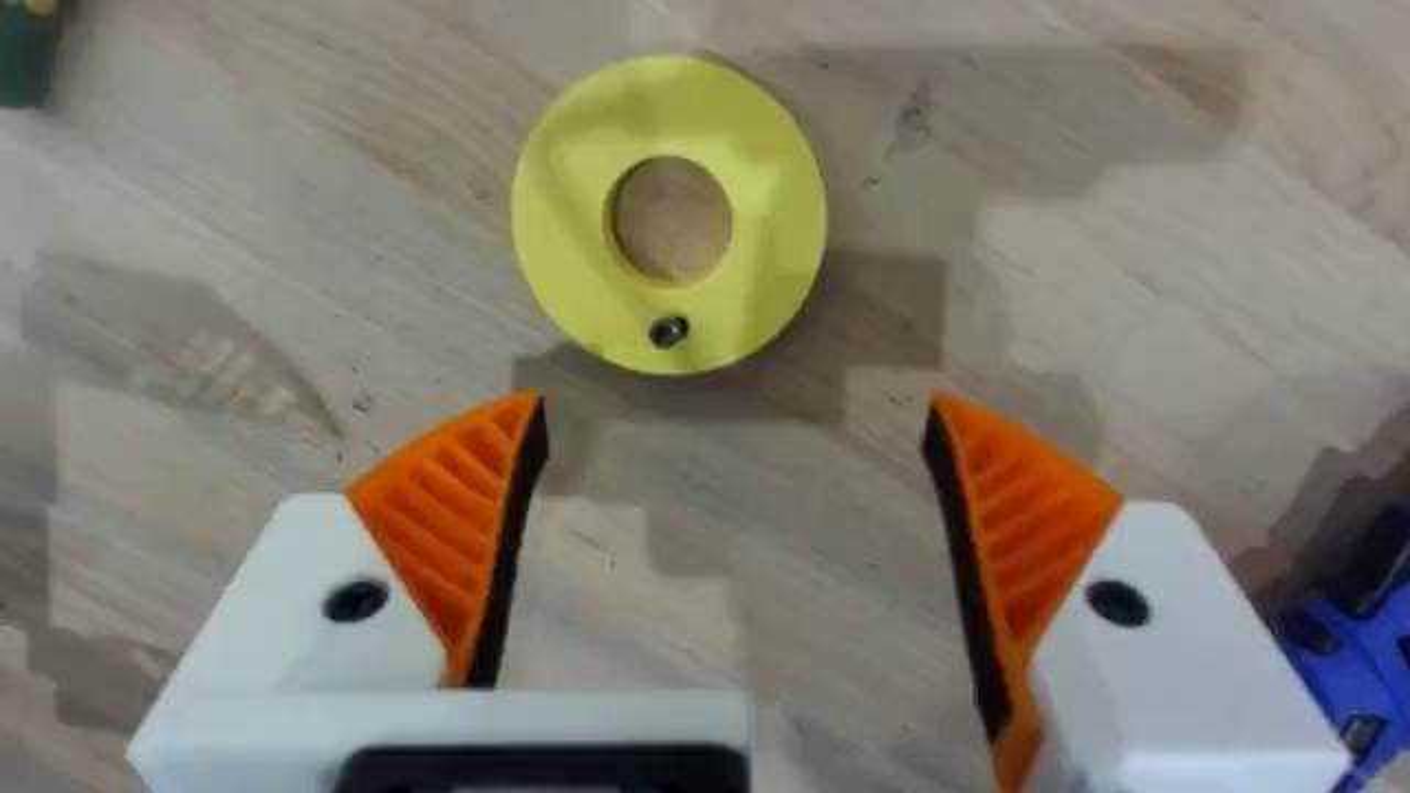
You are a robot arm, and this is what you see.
How wide is the yellow disc at (x=668, y=106), so I know how far to open the claw? (Unit: millimetres) No need to be exact. Answer in JSON.
=> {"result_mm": 90}
Estimate the distance between the camera and the yellow disc at (x=668, y=106). (Unit: millimetres) No need to be exact. Answer in JSON.
=> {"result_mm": 223}
